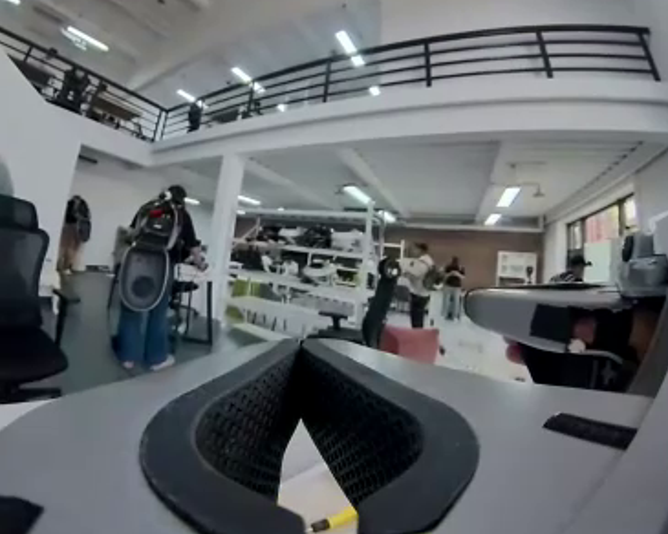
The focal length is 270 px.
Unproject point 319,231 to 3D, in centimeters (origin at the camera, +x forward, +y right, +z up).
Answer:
(316.0, -16.2, 40.4)

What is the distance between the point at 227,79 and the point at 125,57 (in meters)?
3.145

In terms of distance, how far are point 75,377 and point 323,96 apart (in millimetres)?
3870

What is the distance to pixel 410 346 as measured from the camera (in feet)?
8.439

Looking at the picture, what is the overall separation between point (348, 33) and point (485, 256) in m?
6.360

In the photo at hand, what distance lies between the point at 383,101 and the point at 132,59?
25.001ft

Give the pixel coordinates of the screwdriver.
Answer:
[335,520]

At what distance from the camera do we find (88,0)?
2.827 m

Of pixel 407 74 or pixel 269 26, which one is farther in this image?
pixel 269 26

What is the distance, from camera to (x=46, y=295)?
2.263m

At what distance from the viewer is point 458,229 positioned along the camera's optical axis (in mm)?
7204

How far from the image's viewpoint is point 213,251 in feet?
11.582

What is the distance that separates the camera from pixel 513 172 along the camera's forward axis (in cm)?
368.4

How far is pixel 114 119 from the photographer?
153.75 inches

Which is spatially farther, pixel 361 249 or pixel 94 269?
pixel 94 269

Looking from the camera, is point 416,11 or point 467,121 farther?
point 416,11

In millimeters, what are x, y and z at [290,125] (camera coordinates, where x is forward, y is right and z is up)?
(2969, -498, 1680)

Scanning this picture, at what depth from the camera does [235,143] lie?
3.398 meters
